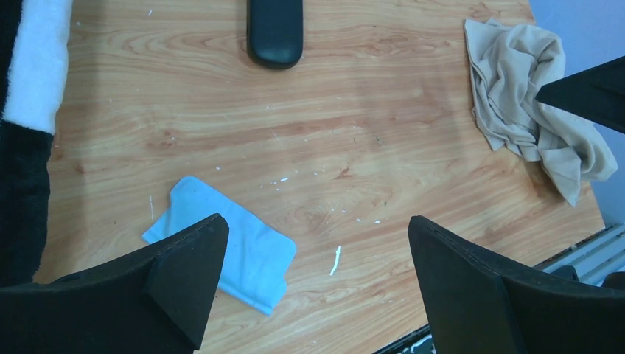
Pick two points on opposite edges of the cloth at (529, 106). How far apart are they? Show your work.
Physical size ≈ 33.3 cm
Endpoints: (490, 20), (575, 204)
Size in pixels = √((575 − 490)² + (204 − 20)²) = 203 px
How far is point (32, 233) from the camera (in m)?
0.200
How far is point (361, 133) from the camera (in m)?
0.401
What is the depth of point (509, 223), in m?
0.481
